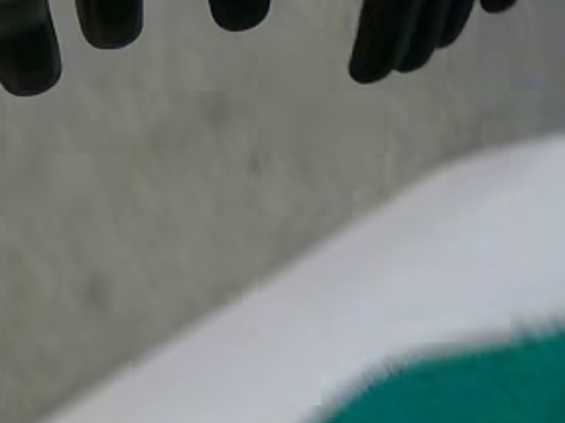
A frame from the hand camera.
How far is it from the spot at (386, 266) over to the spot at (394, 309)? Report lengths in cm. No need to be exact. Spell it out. eleven centimetres
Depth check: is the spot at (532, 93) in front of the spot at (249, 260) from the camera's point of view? no
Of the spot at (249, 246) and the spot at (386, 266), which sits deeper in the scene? the spot at (249, 246)
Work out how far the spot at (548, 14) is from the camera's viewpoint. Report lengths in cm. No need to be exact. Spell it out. one hundred three centimetres
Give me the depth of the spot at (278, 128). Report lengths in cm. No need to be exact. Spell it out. seventy-seven centimetres
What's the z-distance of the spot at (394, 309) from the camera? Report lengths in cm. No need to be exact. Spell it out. forty-eight centimetres
